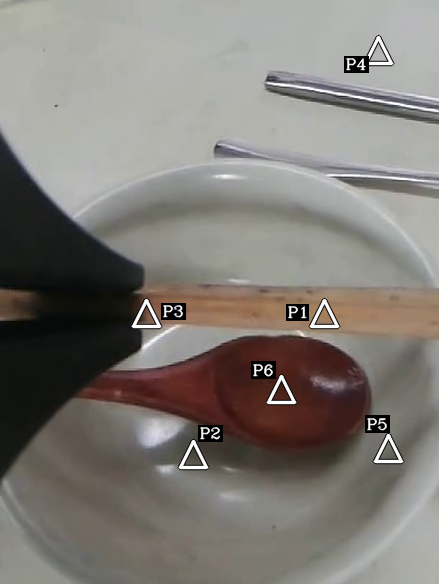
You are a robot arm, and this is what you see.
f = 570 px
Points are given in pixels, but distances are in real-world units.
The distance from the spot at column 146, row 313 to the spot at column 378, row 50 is 23.1 cm.
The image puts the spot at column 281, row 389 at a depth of 17.3 cm.
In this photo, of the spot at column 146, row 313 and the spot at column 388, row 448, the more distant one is the spot at column 388, row 448.
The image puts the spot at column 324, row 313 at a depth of 10.8 cm.
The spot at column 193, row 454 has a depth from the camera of 18.4 cm.
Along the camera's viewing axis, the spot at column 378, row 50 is 28.2 cm out.
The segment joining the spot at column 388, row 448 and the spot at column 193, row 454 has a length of 6.3 cm.
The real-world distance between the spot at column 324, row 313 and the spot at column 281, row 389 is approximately 7.0 cm.
